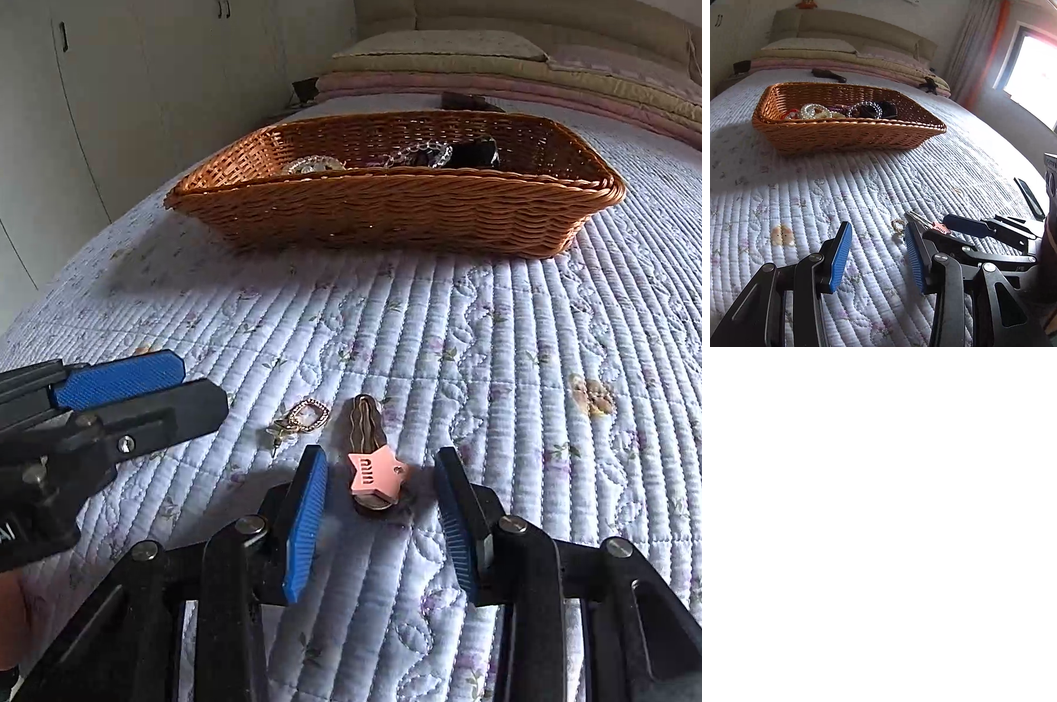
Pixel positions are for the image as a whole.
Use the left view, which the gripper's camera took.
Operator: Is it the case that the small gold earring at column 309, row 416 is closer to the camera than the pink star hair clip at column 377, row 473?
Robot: Nope.
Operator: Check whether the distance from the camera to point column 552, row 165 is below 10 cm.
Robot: Nope.
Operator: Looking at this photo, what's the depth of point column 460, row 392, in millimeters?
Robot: 144 mm.
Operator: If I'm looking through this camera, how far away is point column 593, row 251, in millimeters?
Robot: 203 mm.
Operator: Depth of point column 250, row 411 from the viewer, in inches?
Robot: 6.1 in.
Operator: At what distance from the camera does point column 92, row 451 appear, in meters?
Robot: 0.073 m.
